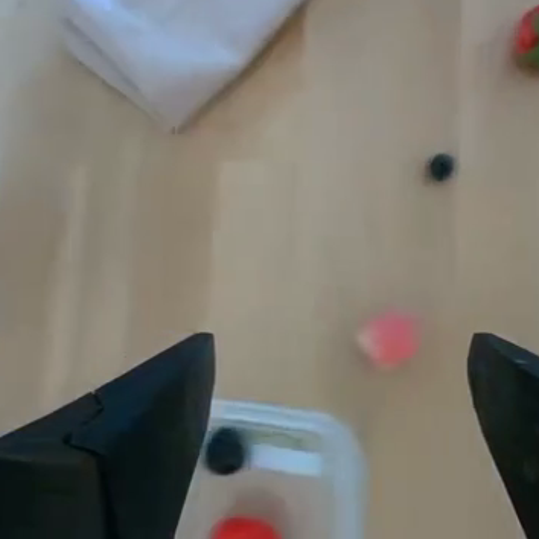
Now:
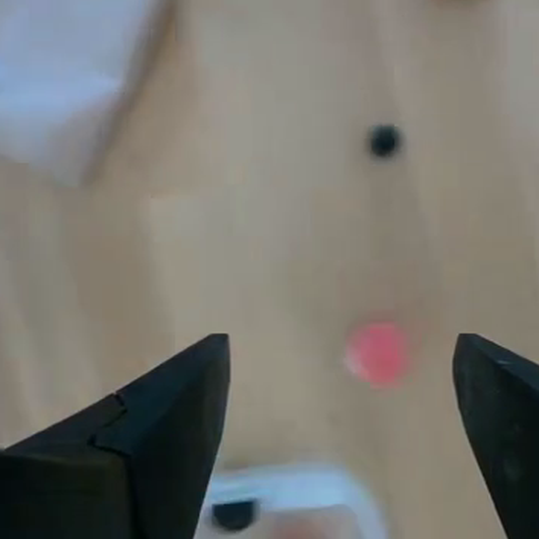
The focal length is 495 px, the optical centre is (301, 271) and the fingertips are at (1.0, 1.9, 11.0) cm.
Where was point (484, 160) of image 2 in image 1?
[519, 207]
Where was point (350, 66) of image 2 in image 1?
[427, 103]
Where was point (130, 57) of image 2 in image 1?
[252, 43]
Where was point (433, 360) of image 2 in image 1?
[439, 356]
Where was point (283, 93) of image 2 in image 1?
[367, 109]
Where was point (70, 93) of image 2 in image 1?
[196, 55]
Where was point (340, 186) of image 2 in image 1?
[393, 195]
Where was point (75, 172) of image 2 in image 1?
[177, 122]
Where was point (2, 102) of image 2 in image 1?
[142, 46]
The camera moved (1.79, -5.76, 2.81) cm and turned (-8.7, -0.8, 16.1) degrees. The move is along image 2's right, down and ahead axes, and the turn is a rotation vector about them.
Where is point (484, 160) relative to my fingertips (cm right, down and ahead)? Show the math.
Match in image 1: (519, 207)
Lens distortion: small
Corrected for the turn = (519, 207) rotated by (8.7, 0.8, -16.1) degrees = (498, 66)
Disparity in y = 66 - 160 = -94 px
Pixels from centre = 66 - 271 = -205 px
Depth = (focal length * move down - pixels from centre * move ahead) / disparity = (495 * (-5.76) - (-205) * 2.81) / (-94) = (-2851.2 - (-576.05)) / (-94) = -2275.15 / (-94) = 24.2 cm
Right of the camera = (x - centre x) * depth / focal length = (484 - 301) * 24.2 / 495 = 8.9 cm
Down from the camera = (y - centre y) * depth / focal length = (160 - 271) * 24.2 / 495 = -5.4 cm
Offset = (right, down, depth) - fingertips = (8.9, -5.4, 24.2) - (1.0, 1.9, 11.0) = (7.9, -7.3, 13.2) cm
Would closing now pinch that exact spot? no
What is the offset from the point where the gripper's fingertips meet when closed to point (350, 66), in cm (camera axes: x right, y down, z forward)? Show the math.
Match in image 1: (427, 103)
Lens distortion: small
Corrected for the turn = (427, 103) rotated by (8.7, 0.8, -16.1) degrees = (377, -18)
Disparity in y = -18 - 66 = -84 px
Pixels from centre = -18 - 271 = -289 px
Depth = (focal length * move down - pixels from centre * move ahead) / disparity = (495 * (-5.76) - (-289) * 2.81) / (-84) = (-2851.2 - (-812.09)) / (-84) = -2039.11 / (-84) = 24.3 cm
Right of the camera = (x - centre x) * depth / focal length = (350 - 301) * 24.3 / 495 = 2.4 cm
Down from the camera = (y - centre y) * depth / focal length = (66 - 271) * 24.3 / 495 = -10.1 cm
Offset = (right, down, depth) - fingertips = (2.4, -10.1, 24.3) - (1.0, 1.9, 11.0) = (1.4, -12.0, 13.3) cm
Would closing now pinch that exact spot? no
